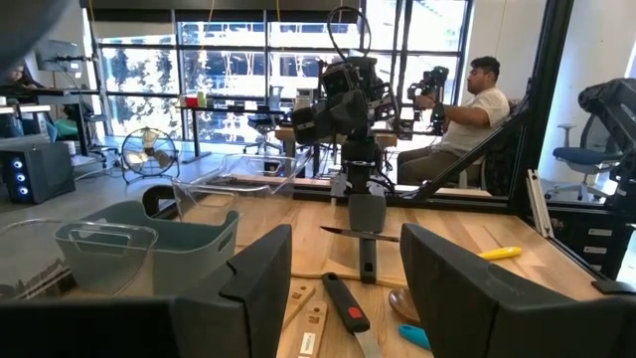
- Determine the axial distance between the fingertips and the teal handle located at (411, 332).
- Around 17.6 cm forward.
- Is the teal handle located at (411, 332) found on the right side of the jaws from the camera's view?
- yes
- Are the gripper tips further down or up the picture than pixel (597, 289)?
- In the picture, the gripper tips appear further up.
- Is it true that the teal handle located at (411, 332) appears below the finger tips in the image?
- Yes.
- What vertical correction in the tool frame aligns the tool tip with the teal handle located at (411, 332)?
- About 21.8 cm down.
